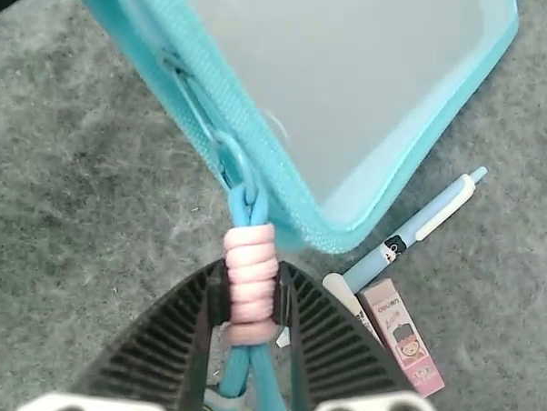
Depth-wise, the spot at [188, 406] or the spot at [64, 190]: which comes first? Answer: Pretty sure it's the spot at [188, 406].
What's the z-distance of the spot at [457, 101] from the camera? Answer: Maybe 8.2 inches.
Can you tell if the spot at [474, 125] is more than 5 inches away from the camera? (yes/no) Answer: yes
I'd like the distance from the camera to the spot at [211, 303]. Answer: Maybe 4.4 inches.
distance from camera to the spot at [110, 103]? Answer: Its depth is about 8.0 inches.
